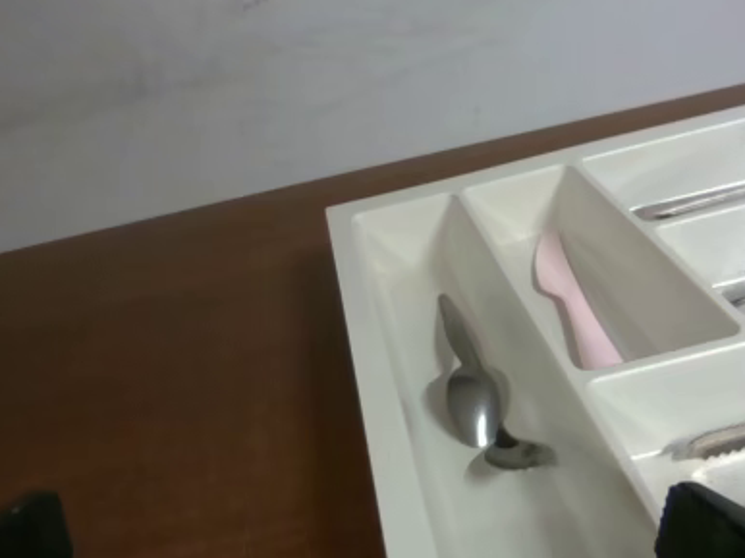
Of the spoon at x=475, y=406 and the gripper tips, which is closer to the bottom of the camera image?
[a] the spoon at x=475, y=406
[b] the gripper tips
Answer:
b
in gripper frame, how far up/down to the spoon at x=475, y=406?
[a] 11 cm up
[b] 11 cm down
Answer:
b
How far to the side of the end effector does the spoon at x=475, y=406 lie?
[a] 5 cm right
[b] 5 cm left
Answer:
a
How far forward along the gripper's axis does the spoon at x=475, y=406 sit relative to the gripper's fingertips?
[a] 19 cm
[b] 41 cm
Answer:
a
